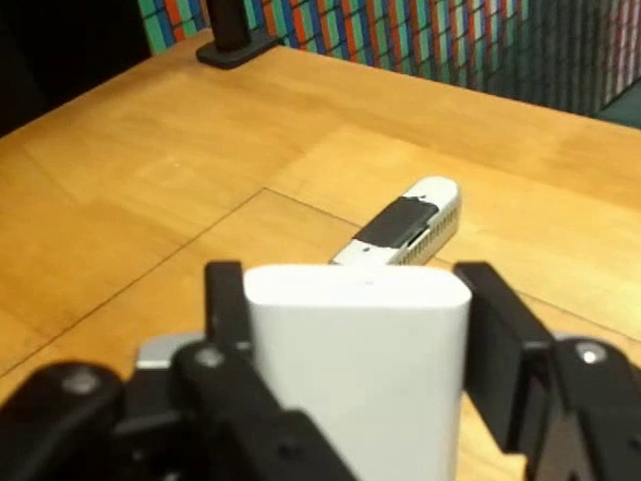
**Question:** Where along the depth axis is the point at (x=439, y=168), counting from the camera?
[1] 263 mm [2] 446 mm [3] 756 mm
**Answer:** [2] 446 mm

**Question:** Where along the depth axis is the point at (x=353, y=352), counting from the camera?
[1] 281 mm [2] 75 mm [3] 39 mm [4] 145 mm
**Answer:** [4] 145 mm

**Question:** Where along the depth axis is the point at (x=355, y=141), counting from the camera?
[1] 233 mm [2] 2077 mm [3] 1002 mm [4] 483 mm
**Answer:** [4] 483 mm

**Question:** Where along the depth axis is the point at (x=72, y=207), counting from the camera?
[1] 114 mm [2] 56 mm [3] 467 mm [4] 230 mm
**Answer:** [3] 467 mm

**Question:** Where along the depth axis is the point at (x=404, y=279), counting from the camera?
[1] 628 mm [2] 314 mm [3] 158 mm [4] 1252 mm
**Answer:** [3] 158 mm

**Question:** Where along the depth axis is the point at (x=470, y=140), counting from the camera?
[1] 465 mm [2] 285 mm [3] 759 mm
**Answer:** [1] 465 mm

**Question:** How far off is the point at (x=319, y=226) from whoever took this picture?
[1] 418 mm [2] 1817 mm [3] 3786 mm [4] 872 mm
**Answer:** [1] 418 mm

